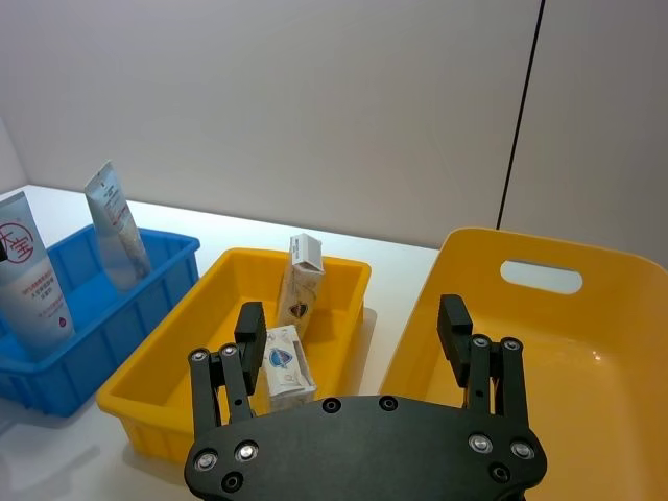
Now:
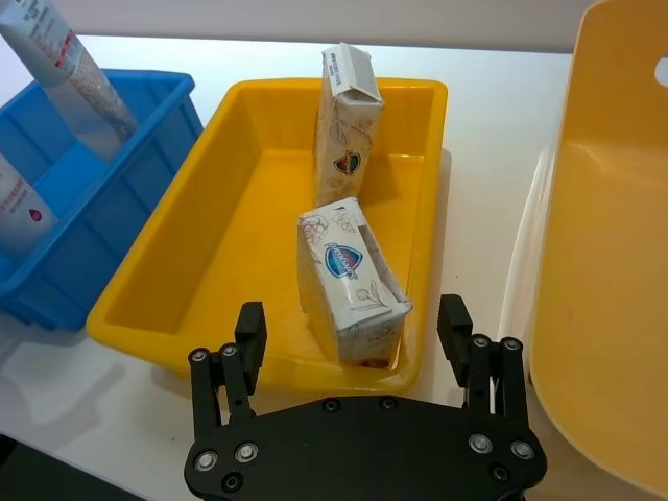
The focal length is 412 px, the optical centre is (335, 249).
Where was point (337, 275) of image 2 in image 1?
[275, 365]
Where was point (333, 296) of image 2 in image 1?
[270, 377]
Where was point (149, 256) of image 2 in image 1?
[148, 356]
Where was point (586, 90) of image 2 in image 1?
[462, 278]
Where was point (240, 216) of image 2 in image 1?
[215, 342]
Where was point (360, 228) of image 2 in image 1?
[294, 342]
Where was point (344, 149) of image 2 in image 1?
[296, 300]
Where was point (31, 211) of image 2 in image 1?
[61, 319]
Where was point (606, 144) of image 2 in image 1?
[482, 316]
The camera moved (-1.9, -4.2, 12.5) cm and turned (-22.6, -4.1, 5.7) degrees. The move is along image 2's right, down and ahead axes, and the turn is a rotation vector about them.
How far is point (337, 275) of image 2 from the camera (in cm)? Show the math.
Same point in image 1: (275, 365)
Lens distortion: small
Corrected for the turn = (275, 365) rotated by (22.6, 4.1, -5.7) degrees = (310, 203)
Disparity in y = 203 - 275 = -72 px
Pixels from centre = 203 - 249 = -46 px
Depth = (focal length * move down - pixels from centre * move ahead) / disparity = (412 * (-4.2) - (-46) * 12.5) / (-72) = (-1730.4 - (-575)) / (-72) = -1155.4 / (-72) = 16.0 cm
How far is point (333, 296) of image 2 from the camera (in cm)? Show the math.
Same point in image 1: (270, 377)
Lens distortion: small
Corrected for the turn = (270, 377) rotated by (22.6, 4.1, -5.7) degrees = (307, 214)
Disparity in y = 214 - 296 = -82 px
Pixels from centre = 214 - 249 = -35 px
Depth = (focal length * move down - pixels from centre * move ahead) / disparity = (412 * (-4.2) - (-35) * 12.5) / (-82) = (-1730.4 - (-437.5)) / (-82) = -1292.9 / (-82) = 15.8 cm
